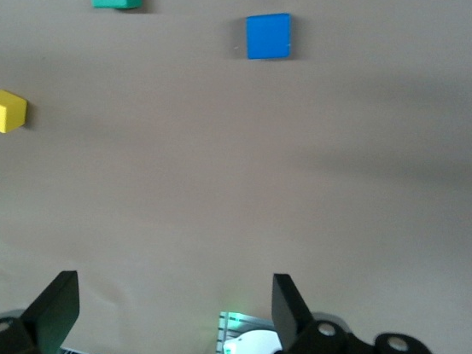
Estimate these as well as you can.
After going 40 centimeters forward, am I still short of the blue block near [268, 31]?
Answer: No
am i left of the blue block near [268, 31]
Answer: Yes
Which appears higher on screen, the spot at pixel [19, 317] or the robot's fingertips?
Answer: The robot's fingertips
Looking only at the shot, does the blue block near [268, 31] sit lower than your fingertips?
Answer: No
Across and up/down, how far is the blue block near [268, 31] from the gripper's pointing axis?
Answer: Right 9.3 centimeters and up 18.6 centimeters
